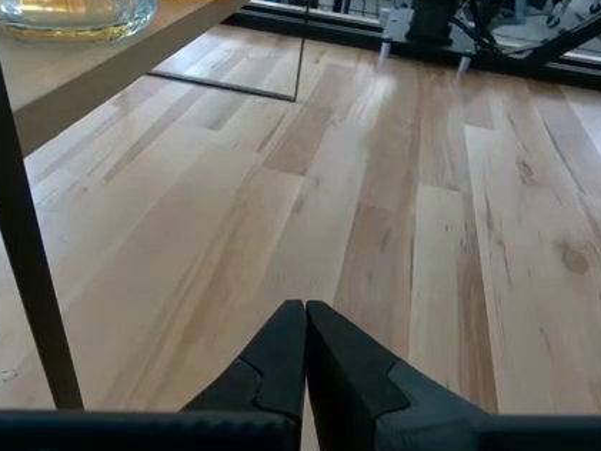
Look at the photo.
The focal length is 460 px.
[request] If I'm looking through this camera, how far away is pixel (184, 380)? Round it.
[reply] Around 21 cm.
[request] 6 cm — is pixel (96, 69) closer than that to the camera? (Y/N)
[reply] N
[request] Work out which of pixel (581, 306) and pixel (119, 77) is closer to the camera.
[reply] I'd say pixel (119, 77).
